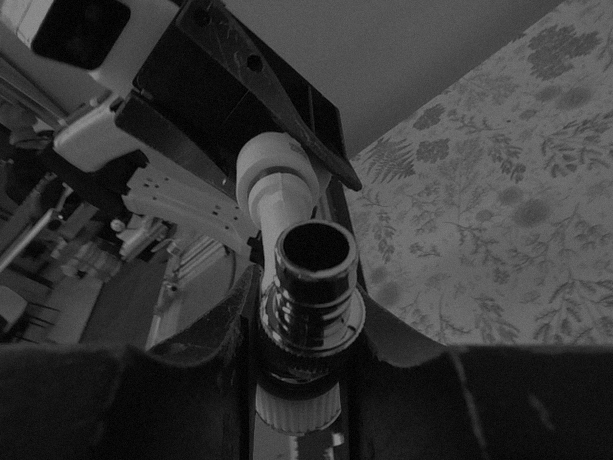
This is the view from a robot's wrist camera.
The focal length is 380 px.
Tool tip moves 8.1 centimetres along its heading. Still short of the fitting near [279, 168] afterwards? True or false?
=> false
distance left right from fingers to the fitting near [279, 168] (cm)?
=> 0.8 centimetres to the left
